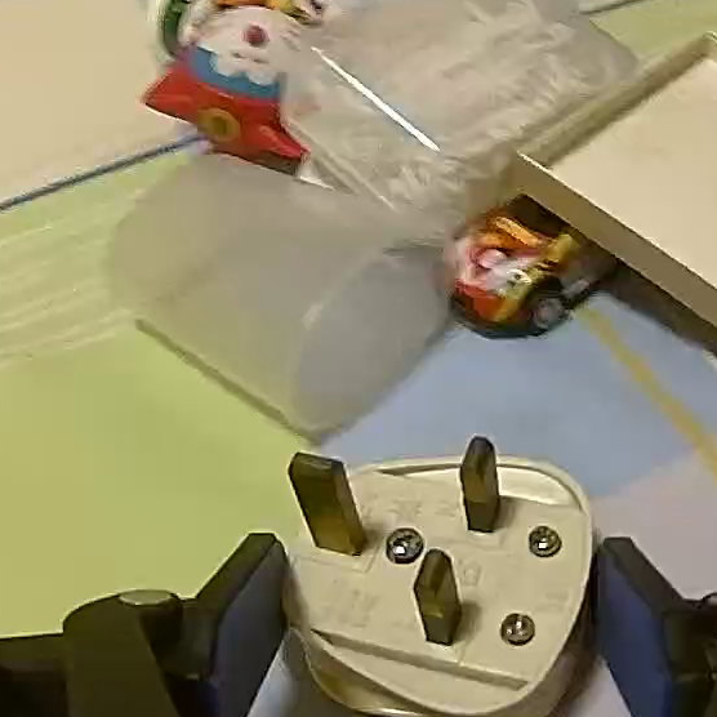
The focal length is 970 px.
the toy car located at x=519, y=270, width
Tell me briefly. About 31 millimetres.
